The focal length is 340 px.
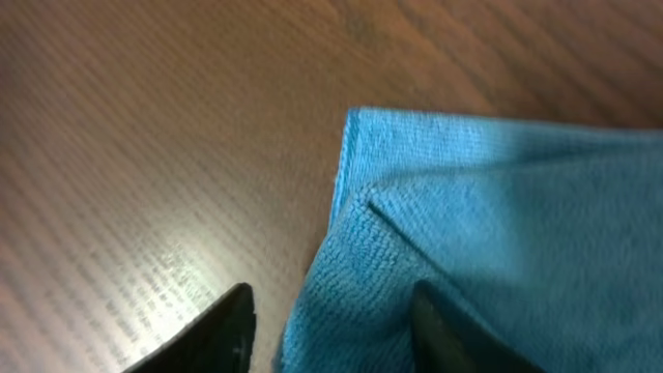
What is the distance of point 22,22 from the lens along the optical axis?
151 millimetres

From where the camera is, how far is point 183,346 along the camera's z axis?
0.060 metres

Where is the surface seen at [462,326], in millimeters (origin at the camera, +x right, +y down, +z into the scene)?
(27, 28, 67)

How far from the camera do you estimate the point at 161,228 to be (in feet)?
0.431

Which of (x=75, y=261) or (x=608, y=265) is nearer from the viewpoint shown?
(x=608, y=265)

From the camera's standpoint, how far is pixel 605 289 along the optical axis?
0.346 feet

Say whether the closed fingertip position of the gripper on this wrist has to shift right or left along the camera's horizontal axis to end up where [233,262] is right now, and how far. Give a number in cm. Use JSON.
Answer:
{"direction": "left", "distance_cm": 3.6}

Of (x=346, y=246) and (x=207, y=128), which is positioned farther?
(x=207, y=128)

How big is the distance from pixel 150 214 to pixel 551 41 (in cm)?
17.3

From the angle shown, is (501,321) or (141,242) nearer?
(501,321)

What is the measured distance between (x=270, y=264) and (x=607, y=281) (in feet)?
0.368

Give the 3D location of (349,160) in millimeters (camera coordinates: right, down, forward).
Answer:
(8, -9, 126)

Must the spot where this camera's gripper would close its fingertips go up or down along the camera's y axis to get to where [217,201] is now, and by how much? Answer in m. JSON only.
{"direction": "up", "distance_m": 0.028}

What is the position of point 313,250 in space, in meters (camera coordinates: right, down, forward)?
(-0.006, 0.024, 0.126)

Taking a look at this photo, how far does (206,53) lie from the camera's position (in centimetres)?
14.2

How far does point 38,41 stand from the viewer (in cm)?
14.8

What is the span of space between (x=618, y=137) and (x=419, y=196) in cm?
7.2

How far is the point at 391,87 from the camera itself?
13.3 cm

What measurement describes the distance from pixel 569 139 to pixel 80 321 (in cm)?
19.2

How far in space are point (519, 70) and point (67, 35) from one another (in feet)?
0.632

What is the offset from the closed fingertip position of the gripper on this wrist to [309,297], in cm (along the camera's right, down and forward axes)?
(-0.6, 0.1, 1.3)

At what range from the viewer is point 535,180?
0.111 m

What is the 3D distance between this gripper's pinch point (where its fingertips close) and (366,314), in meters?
0.016

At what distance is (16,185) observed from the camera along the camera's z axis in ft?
0.454
